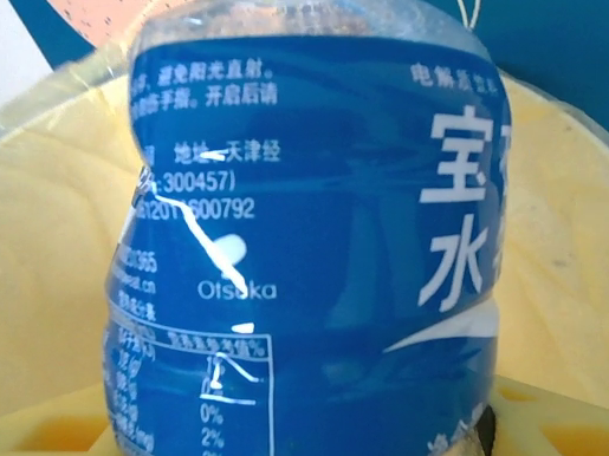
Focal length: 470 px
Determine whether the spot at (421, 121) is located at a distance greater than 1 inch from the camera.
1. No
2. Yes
2
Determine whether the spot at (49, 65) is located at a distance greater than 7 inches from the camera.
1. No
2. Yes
2
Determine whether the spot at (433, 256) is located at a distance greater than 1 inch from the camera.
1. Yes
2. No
1
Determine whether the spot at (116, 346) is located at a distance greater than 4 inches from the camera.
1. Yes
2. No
2
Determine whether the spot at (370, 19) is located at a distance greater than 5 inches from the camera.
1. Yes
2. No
2
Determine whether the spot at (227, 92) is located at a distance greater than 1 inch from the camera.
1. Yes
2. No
1
